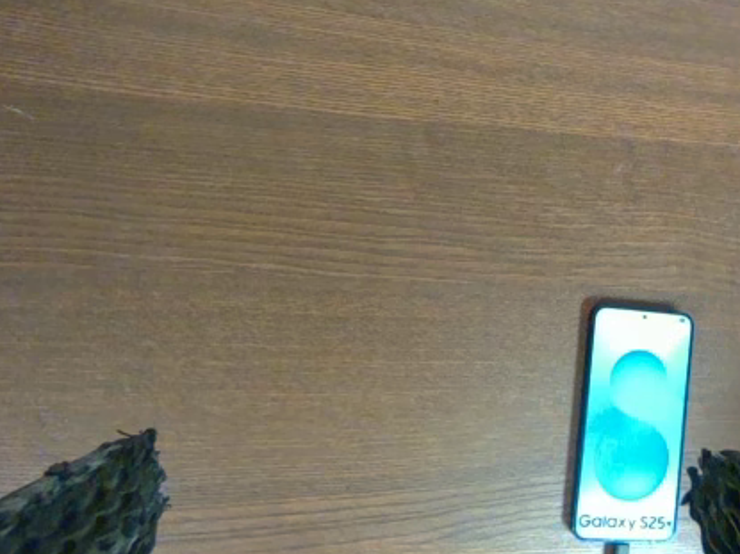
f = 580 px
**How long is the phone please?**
158 millimetres.

